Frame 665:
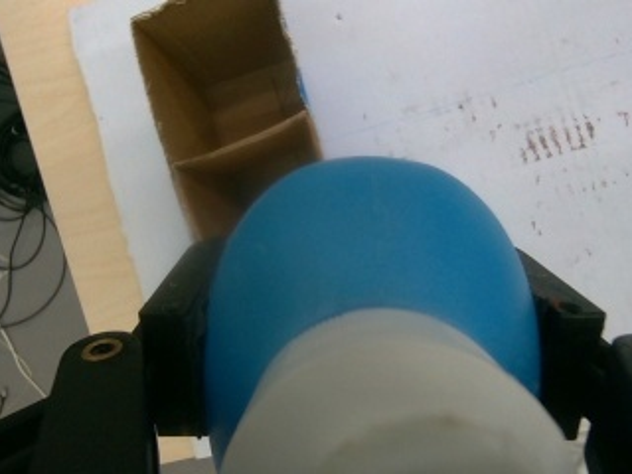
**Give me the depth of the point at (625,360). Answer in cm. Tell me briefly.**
Maybe 6.7 cm.

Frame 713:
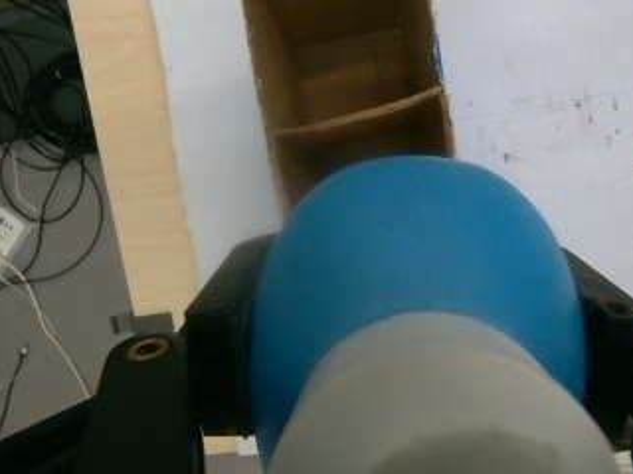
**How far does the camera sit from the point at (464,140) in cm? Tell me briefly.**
37.4 cm from the camera.

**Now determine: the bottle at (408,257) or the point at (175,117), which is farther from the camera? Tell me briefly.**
It would be the point at (175,117).

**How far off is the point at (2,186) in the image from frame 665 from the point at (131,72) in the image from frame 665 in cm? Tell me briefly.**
That's roughly 93.3 cm.

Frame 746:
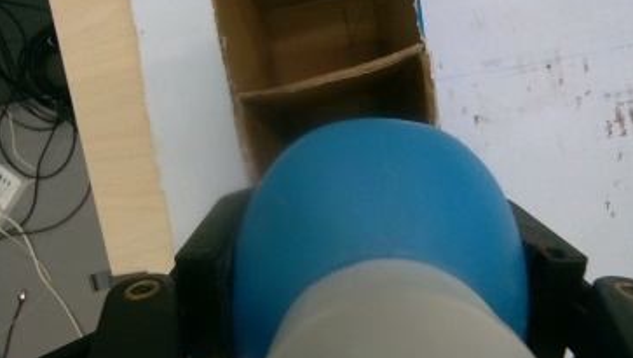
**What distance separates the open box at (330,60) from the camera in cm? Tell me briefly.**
Around 34.1 cm.

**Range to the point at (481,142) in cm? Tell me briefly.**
Depth: 33.9 cm.

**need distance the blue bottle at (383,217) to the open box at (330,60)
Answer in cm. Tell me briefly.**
approx 29.3 cm

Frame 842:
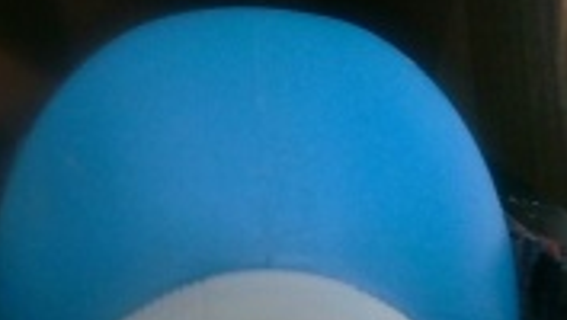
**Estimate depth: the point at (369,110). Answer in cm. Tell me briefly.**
I'd say 8.0 cm.

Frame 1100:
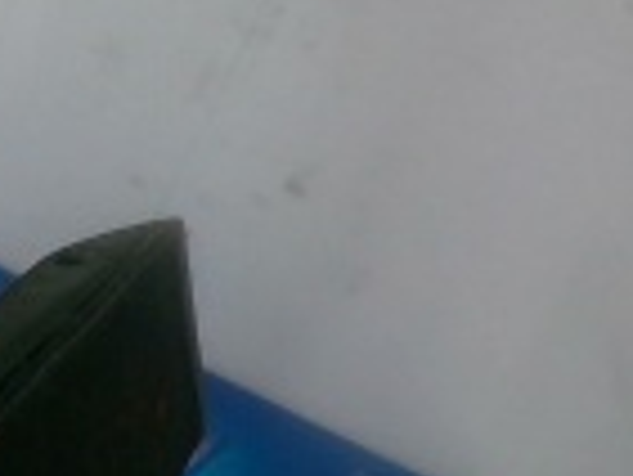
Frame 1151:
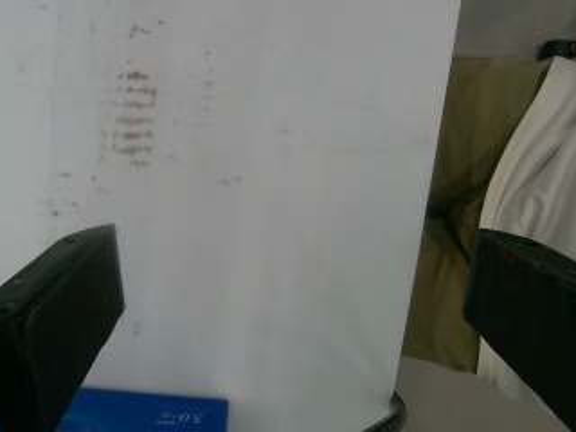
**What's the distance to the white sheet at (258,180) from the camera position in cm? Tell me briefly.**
It's roughly 30.3 cm from the lens.

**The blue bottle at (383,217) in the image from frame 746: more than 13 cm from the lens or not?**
no

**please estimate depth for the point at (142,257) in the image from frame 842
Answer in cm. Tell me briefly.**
Depth: 6.9 cm.

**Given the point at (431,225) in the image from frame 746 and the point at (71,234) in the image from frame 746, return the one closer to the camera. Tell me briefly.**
the point at (431,225) in the image from frame 746

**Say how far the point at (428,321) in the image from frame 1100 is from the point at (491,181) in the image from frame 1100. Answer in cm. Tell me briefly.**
Around 5.6 cm.

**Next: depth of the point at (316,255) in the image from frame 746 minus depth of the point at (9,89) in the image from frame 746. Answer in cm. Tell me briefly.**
That's about -97.9 cm.

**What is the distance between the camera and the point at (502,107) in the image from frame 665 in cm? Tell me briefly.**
41.5 cm from the camera.

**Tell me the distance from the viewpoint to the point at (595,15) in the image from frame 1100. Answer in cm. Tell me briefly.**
Looks like 33.4 cm.

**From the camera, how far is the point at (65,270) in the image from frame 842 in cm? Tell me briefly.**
7.0 cm or so.

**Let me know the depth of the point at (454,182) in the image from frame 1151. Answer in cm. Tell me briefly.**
Maybe 44.0 cm.

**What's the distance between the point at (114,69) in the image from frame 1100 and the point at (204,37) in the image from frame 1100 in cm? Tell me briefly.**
About 3.4 cm apart.

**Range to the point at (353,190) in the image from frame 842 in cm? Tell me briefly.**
I'd say 7.5 cm.

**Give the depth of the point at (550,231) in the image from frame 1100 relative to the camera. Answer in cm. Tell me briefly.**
Close to 34.6 cm.

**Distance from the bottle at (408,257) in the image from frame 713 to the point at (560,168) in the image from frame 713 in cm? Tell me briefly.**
They're about 35.9 cm apart.

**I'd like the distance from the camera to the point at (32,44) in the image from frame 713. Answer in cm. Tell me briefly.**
Depth: 109.6 cm.

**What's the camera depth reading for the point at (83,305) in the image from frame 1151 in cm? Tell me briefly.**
I'd say 7.4 cm.

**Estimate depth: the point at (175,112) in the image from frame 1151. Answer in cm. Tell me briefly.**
About 28.9 cm.

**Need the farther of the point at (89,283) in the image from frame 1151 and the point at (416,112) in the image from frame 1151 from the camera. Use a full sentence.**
The point at (416,112) in the image from frame 1151 is more distant.

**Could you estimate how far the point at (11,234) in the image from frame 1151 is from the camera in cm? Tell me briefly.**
That's 28.2 cm.

